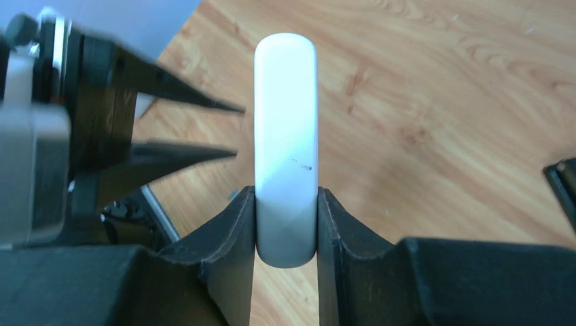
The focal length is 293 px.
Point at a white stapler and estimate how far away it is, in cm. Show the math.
Location: (286, 135)
Edges: (286, 33), (286, 268)
Apparent span = 268 - 33 = 235 px
Physical span ~ 10.2 cm
Depth = focal length * physical span / apparent span = 293 * 10.2 / 235 = 12.7 cm
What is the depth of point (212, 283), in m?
0.06
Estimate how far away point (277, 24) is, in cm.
39.8
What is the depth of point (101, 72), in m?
0.13
